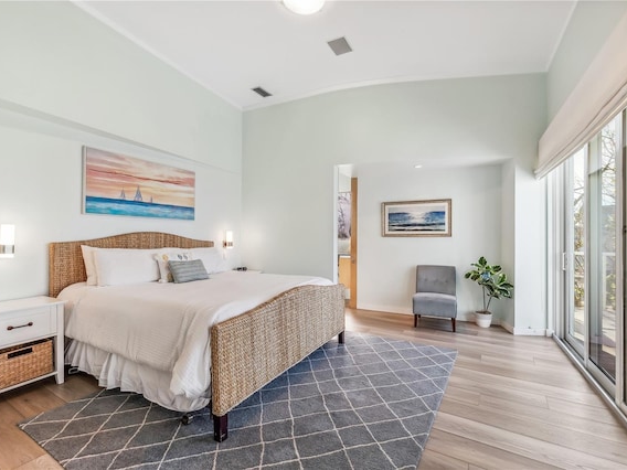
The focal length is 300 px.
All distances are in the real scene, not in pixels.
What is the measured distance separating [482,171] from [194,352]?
4.27 meters

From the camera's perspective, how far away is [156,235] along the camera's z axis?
12.3 ft

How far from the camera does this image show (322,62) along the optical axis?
3605mm

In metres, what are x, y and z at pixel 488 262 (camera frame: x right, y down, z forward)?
(2.48, 0.38, 4.19)

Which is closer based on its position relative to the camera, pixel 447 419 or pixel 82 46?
pixel 447 419

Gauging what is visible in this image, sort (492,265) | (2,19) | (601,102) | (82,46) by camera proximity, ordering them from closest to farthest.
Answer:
(601,102) < (2,19) < (82,46) < (492,265)

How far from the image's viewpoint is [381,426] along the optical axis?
1.92m

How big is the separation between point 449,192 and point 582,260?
6.03ft

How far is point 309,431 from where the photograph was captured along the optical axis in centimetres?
187

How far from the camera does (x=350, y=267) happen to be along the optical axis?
5266 millimetres

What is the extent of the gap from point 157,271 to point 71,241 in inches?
33.1

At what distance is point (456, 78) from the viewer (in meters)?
3.80

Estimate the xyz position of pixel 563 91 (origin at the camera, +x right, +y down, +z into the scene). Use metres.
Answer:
(2.50, -1.44, 2.95)

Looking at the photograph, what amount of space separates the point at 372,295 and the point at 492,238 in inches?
77.6

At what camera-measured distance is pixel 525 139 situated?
3.60 metres

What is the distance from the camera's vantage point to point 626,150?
1.99 metres

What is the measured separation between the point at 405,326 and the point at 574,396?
2.00 metres

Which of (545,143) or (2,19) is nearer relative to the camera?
(2,19)

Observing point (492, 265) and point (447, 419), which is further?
point (492, 265)

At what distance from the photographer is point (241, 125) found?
16.3 ft

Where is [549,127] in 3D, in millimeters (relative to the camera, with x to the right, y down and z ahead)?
(2480, -1134, 3102)

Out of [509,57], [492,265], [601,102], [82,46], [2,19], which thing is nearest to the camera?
[601,102]

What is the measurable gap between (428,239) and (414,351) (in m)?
1.94
